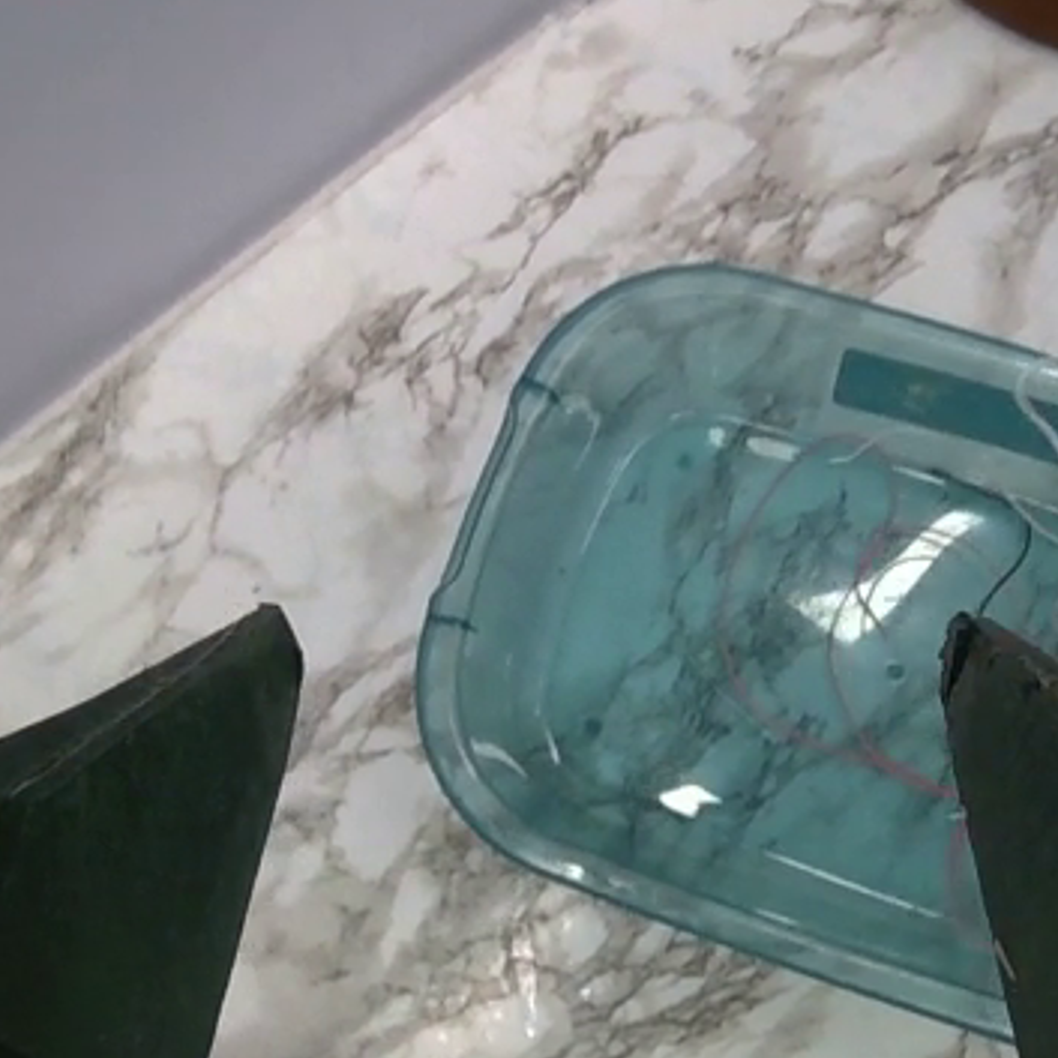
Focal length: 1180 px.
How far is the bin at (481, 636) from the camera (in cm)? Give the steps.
Physical size ≈ 25.1 cm
Edge pixels: (824, 978), (1041, 355)
Size in pixels = √((1041 - 824)² + (978 - 355)²) = 660 px
Distance from the camera = focal length · physical size / size in pixels = 1180 · 25.1 / 660 = 44.9 cm
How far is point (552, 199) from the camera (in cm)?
59.0
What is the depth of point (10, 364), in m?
0.533
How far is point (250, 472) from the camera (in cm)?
55.2
